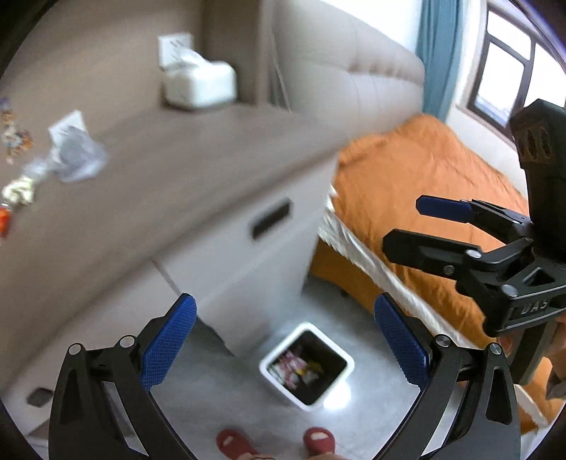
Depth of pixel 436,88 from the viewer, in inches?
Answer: About 46.5 inches
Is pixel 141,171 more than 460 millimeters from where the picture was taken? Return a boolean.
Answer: False
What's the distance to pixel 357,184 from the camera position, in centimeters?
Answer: About 65.3 centimeters
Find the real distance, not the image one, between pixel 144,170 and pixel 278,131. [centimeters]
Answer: About 19.7 centimeters
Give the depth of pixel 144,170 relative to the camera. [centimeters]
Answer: About 22.2 centimeters
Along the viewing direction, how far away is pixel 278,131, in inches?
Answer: About 11.8 inches
